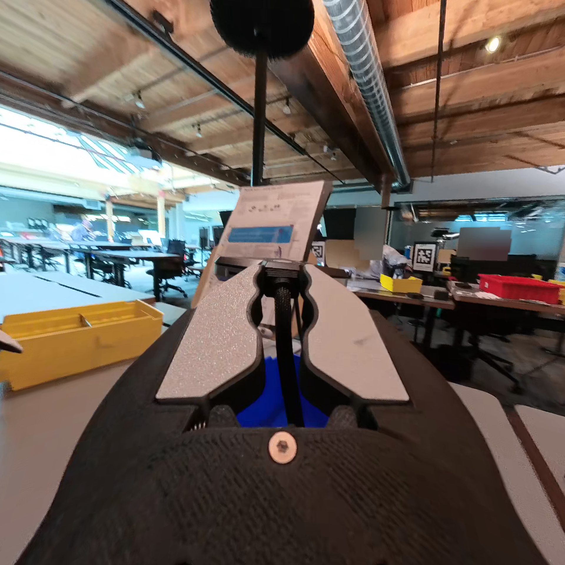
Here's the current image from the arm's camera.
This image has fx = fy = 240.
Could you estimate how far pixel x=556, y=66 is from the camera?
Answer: Approximately 2.83m.
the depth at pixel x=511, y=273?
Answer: That's 2.04m.
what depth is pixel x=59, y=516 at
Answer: Roughly 0.04m.
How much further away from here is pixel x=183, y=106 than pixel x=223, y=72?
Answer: The gap is 0.88m.
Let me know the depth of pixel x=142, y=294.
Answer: Pixel x=142, y=294 sits about 1.14m away.
